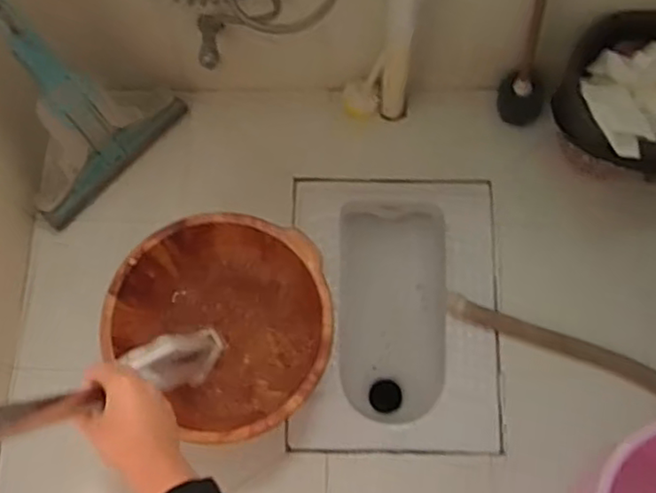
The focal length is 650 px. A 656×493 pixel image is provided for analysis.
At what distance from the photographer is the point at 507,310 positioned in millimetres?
1541

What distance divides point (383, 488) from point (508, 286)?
1.801ft

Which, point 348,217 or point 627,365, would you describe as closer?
point 627,365

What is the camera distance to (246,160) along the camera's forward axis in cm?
151.8

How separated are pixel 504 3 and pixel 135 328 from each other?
913 mm

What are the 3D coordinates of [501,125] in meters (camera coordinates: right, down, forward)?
(0.380, -0.265, 1.427)

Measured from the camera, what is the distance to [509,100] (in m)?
1.39

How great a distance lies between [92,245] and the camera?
141.6cm

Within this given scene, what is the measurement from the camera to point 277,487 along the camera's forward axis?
4.042ft

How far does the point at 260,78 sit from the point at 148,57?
238mm

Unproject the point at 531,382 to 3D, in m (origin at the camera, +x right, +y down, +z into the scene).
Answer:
(0.390, 0.261, 1.248)

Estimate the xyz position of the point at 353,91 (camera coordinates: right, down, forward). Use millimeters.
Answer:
(55, -334, 1406)

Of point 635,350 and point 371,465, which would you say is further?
point 635,350

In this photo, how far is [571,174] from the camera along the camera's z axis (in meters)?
1.39

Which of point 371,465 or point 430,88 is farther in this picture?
point 430,88

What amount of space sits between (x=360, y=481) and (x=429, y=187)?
614 millimetres

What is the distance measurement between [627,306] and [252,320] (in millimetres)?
831

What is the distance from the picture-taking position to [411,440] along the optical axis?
1.27 m

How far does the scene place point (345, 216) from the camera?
4.674ft

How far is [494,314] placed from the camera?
1.29m

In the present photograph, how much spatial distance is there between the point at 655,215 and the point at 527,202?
0.860 feet
